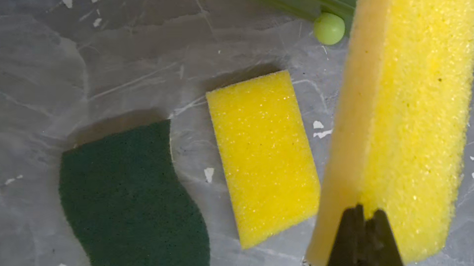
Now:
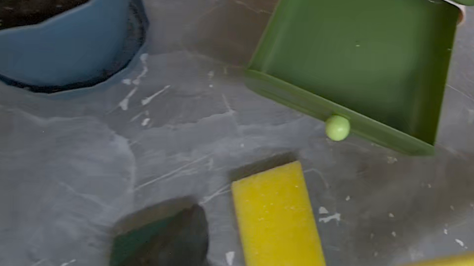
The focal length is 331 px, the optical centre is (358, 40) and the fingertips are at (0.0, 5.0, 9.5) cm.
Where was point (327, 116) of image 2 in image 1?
[316, 14]
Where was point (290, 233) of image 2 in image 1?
[277, 149]
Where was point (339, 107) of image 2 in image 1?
out of view
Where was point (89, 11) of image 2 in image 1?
out of view
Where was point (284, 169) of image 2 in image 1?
[269, 79]
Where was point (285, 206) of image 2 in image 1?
[271, 120]
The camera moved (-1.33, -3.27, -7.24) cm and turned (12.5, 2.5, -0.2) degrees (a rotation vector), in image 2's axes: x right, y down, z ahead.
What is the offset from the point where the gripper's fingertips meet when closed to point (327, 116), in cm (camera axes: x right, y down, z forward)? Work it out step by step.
In image 1: (316, 14)
Lens distortion: small, but non-square pixels can throw off triangulation
Depth ≈ 32.5 cm
Right of the camera ≈ -3.0 cm
Down from the camera ≈ 6.9 cm
From the fingertips = (right, down, depth) − fingertips = (-3.0, 6.9, 32.5) − (0.0, 5.0, 9.5) = (-3.0, 1.9, 23.0) cm
Between the fingers? no
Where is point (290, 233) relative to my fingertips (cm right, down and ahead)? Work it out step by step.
In image 1: (277, 149)
Lens distortion: small
Without the rotation = (277, 149) rotated by (-12.5, -2.5, 0.2) degrees = (251, 238)
Parallax in x = 251 − 290 = -39 px
Pixels from centre = 251 − 358 = -107 px
Depth = (focal length × move right − pixels from centre × move ahead) ÷ parallax = (331 × (-1.33) − (-107) × (-7.24)) ÷ (-39) = (-440.23 − 774.68) ÷ (-39) = -1214.91 ÷ (-39) = 31.2 cm
Right of the camera ≈ -6.4 cm
Down from the camera ≈ 17.1 cm
From the fingertips = (right, down, depth) − fingertips = (-6.4, 17.1, 31.2) − (0.0, 5.0, 9.5) = (-6.4, 12.1, 21.7) cm
Between the fingers? no
